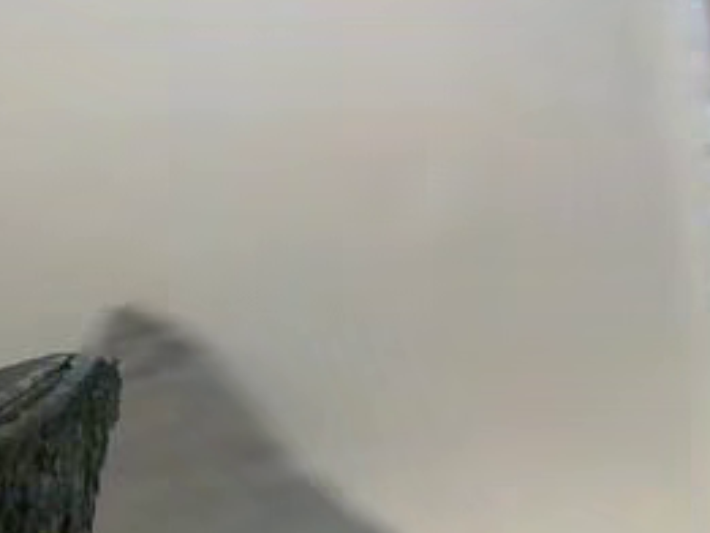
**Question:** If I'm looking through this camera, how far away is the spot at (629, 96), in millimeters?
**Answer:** 401 millimeters.

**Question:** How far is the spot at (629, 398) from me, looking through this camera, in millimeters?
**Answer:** 451 millimeters.

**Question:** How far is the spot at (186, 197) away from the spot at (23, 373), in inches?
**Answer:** 12.9 inches.

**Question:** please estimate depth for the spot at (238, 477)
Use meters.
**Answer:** 0.398 meters.

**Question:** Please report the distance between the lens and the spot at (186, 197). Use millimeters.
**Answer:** 416 millimeters.

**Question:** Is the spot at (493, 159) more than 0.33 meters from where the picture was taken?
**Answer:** Yes.

